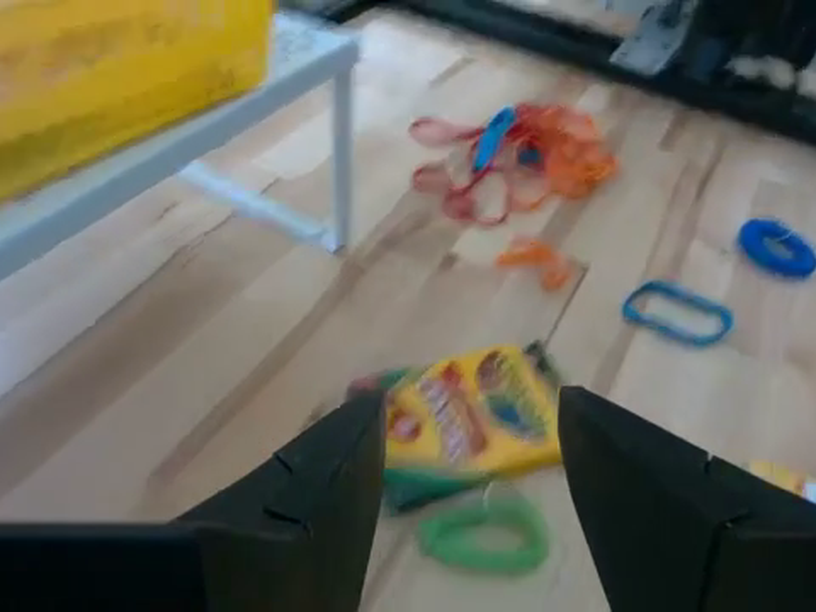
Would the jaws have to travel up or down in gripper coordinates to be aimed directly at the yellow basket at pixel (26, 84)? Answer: up
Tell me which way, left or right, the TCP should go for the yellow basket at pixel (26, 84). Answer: left
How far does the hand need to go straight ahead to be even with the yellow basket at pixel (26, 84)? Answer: roughly 7 cm
